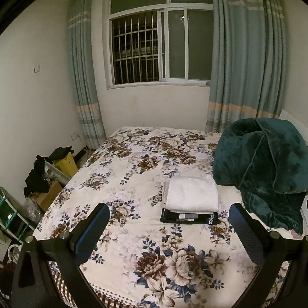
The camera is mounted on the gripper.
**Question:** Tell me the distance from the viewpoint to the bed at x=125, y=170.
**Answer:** ~109 centimetres

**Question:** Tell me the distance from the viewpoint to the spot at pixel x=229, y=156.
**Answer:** ~94 centimetres

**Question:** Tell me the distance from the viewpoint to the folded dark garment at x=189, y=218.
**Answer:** ~69 centimetres

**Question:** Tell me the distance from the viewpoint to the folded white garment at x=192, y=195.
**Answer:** ~68 centimetres

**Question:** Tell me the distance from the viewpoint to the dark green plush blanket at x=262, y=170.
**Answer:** ~79 centimetres

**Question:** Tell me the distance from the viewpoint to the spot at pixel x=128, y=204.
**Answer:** ~84 centimetres

